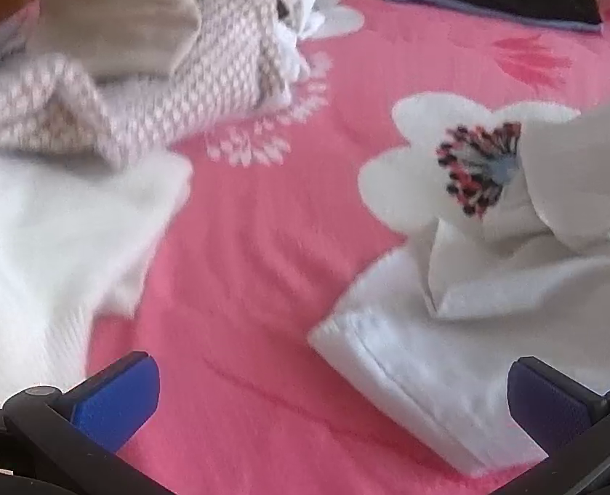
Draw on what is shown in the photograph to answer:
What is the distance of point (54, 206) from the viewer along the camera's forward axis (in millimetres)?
345

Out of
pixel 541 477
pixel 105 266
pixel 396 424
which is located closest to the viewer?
pixel 541 477

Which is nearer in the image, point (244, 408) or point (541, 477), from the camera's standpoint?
point (541, 477)

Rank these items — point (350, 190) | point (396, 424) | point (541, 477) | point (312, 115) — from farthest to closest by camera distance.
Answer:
point (312, 115) > point (350, 190) > point (396, 424) > point (541, 477)

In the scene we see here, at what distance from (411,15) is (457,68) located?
147 mm

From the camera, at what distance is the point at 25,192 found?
0.34 m

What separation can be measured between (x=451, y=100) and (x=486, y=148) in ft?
0.27

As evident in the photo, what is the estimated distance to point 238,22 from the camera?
0.44 m

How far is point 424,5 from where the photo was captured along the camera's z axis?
2.117 feet

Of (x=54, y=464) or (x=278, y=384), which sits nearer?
(x=54, y=464)

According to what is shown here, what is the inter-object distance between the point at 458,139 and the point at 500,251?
13.1cm

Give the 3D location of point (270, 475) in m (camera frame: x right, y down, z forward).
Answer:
(-0.019, 0.117, 0.266)

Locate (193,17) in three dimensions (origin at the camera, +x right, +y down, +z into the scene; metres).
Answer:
(-0.093, -0.188, 0.420)

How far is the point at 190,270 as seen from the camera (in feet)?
1.21

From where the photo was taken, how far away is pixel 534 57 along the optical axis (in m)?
0.53

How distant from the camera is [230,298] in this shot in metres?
0.35

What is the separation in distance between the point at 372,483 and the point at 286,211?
208 millimetres

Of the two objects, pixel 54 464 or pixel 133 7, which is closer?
pixel 54 464

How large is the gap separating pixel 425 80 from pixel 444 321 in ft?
0.95

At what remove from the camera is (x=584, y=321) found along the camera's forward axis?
11.76 inches

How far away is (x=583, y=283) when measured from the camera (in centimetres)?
31.8

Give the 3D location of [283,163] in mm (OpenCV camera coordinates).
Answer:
(-18, -67, 441)
